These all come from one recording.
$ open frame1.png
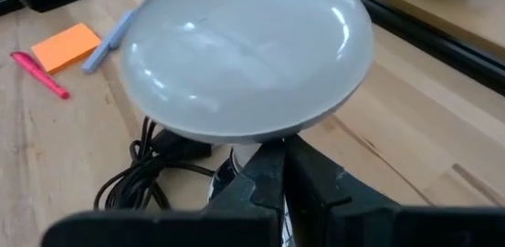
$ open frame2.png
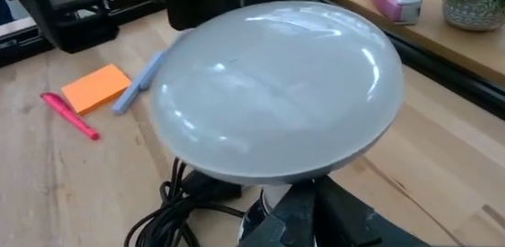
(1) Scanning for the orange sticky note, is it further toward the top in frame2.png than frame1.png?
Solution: no
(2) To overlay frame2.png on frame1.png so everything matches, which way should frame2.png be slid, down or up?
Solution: up
